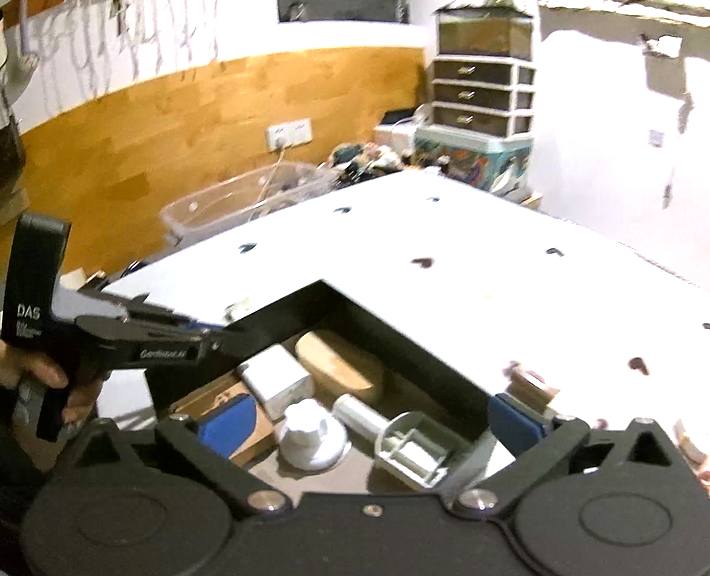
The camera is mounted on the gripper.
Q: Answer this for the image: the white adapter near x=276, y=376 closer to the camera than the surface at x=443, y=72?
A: Yes
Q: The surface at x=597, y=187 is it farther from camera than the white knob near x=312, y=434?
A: Yes
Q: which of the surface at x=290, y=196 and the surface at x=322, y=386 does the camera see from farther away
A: The surface at x=290, y=196
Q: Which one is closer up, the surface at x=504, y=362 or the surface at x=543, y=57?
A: The surface at x=504, y=362
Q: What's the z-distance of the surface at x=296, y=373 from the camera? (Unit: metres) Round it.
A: 0.29m
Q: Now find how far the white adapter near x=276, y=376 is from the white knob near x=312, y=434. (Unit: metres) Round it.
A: 0.07m
